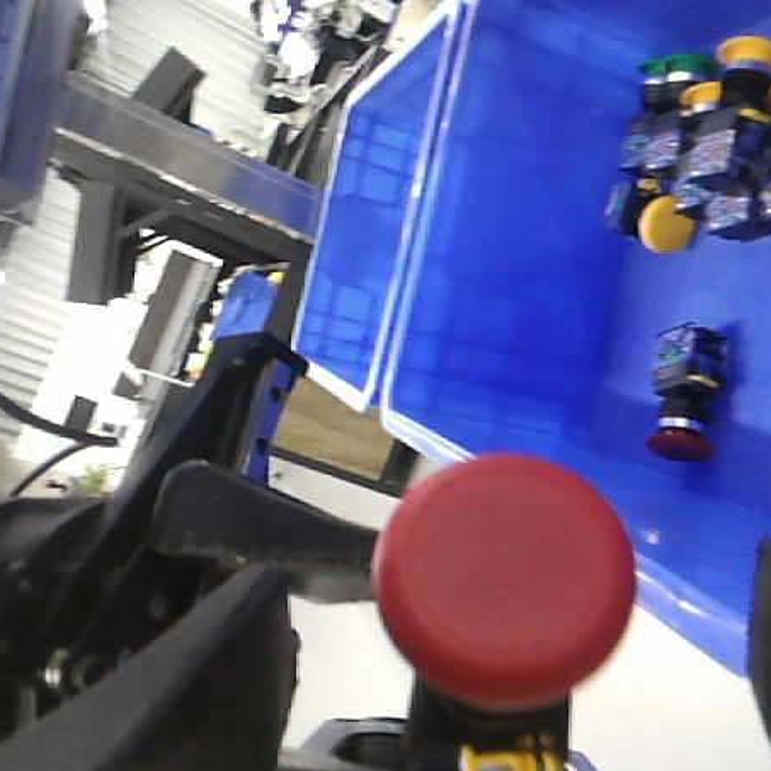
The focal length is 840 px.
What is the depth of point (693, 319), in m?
0.545
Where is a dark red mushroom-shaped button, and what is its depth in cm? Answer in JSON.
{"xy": [502, 562], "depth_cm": 11.7}
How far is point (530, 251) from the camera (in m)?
0.604
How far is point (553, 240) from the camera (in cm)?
61.1
